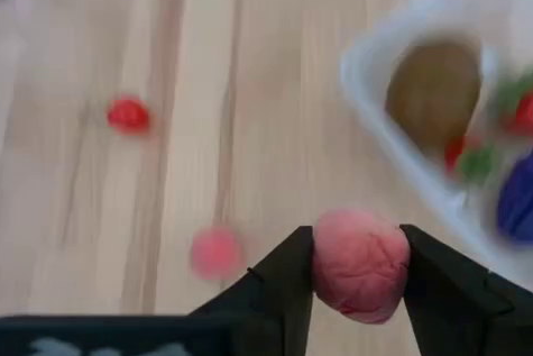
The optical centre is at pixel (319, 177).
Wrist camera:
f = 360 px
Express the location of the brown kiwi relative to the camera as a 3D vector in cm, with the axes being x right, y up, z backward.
[5.9, 4.7, -18.5]
